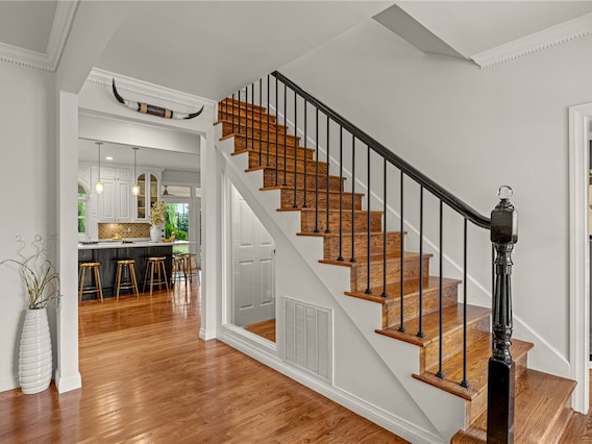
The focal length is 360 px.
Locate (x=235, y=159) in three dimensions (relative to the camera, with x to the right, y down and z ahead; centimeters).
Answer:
(-62, -63, 362)

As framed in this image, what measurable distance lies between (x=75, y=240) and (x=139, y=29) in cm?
168

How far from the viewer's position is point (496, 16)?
229cm

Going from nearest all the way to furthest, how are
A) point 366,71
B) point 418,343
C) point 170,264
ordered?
1. point 418,343
2. point 366,71
3. point 170,264

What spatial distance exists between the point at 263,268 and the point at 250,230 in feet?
1.38

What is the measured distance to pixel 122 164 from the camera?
8.53 metres

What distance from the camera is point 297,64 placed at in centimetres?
434

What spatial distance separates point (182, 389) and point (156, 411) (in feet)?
1.07

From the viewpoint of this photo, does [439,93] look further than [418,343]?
Yes

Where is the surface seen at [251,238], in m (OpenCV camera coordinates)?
(-0.48, 0.17, 3.82)

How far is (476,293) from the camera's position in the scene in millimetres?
2856

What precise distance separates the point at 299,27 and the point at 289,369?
8.57 feet

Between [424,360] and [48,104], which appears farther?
[48,104]

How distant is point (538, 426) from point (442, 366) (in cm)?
51

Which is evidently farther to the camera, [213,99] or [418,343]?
[213,99]

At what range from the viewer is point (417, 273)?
3050 mm

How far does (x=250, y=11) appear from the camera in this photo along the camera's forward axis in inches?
84.7

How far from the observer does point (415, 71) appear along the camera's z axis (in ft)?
10.6

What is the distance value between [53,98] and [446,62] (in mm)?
3303

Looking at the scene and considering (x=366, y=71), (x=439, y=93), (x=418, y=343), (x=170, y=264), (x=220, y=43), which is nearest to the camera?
(x=418, y=343)

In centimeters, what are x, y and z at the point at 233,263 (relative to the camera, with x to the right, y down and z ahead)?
(-69, 46, 396)

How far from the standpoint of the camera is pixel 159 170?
30.2 ft

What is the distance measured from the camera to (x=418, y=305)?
2.53 meters
